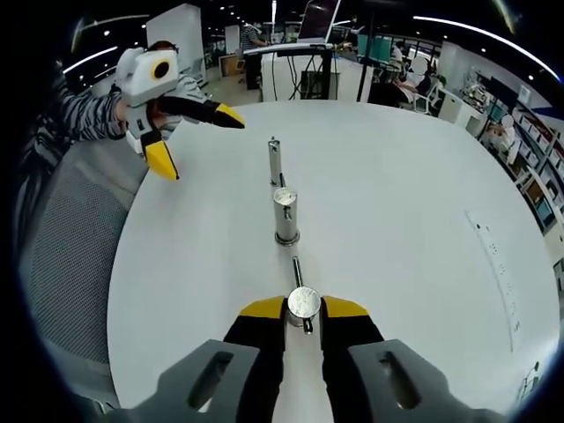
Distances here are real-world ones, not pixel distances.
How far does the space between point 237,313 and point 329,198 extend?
0.554ft

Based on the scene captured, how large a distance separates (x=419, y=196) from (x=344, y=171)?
0.13m

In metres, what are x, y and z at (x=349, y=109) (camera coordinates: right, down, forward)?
(0.153, -0.288, 0.432)

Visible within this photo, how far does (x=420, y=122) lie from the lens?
44.6cm

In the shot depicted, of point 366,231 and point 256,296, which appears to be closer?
point 256,296

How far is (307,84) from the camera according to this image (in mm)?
1884

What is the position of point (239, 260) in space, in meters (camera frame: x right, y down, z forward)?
(-0.055, 0.046, 0.182)

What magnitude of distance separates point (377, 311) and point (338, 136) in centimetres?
30.8

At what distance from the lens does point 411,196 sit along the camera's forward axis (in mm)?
240

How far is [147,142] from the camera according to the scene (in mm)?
137

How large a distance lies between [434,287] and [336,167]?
21.6 cm

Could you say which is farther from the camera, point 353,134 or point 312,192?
point 353,134

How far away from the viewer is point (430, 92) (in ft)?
4.87

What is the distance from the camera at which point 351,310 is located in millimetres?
88

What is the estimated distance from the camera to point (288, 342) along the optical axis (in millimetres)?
134

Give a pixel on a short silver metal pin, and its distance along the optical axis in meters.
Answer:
(304, 302), 0.106 meters

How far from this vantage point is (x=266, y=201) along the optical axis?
23.0cm

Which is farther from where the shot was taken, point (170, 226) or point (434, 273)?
point (170, 226)
